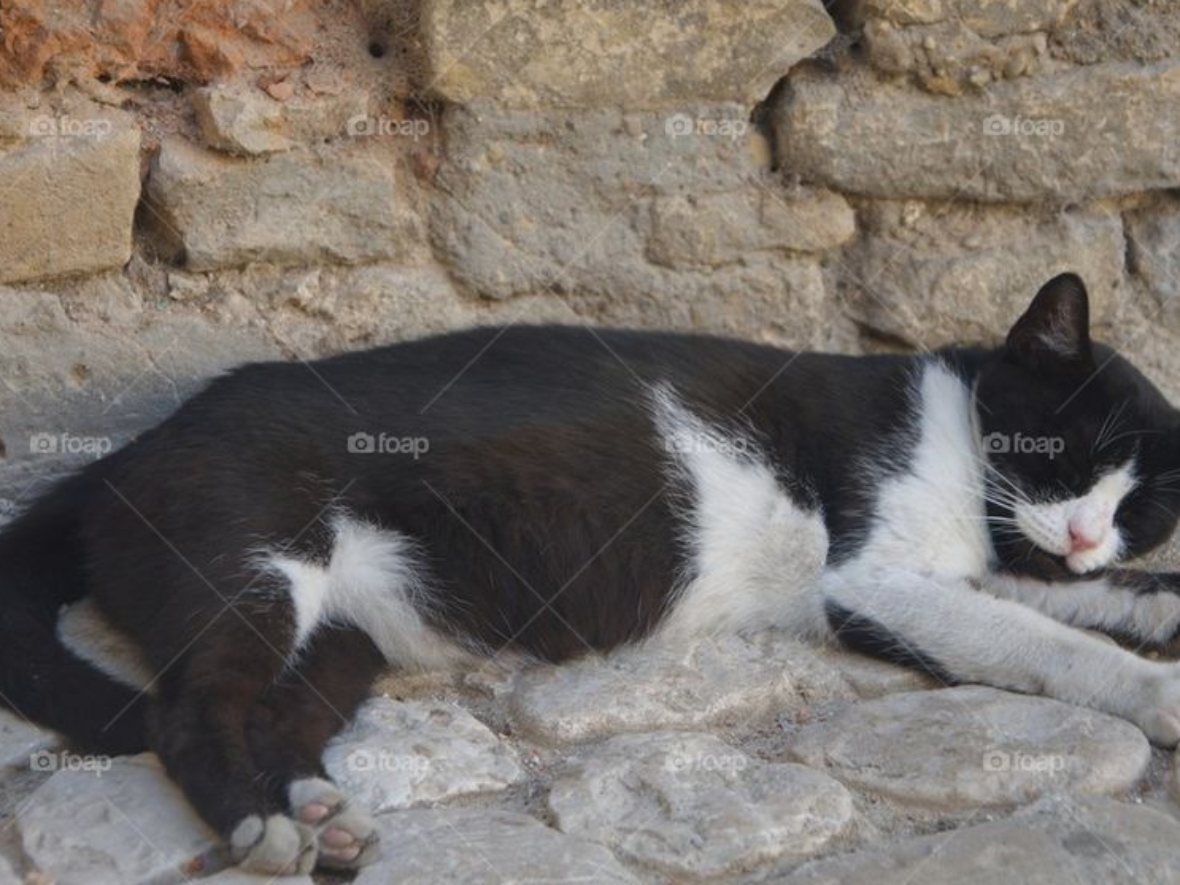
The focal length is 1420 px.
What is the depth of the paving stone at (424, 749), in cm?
245.1
